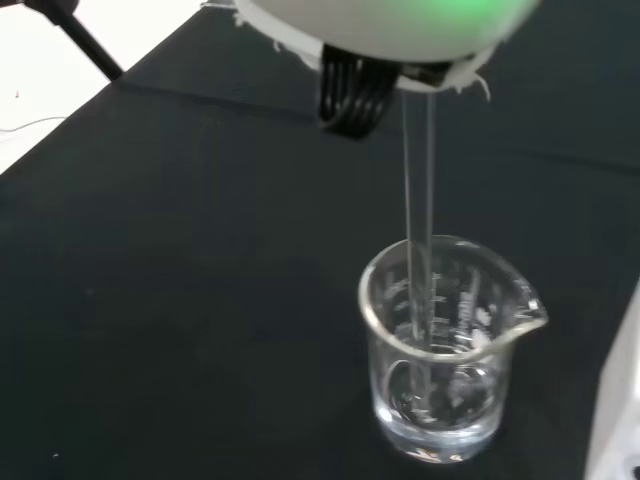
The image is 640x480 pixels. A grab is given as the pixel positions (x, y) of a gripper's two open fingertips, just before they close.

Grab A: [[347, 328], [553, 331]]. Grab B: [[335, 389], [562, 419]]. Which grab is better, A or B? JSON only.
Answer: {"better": "A", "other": "slips"}

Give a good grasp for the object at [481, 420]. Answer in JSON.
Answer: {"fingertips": [[347, 323], [556, 344]]}

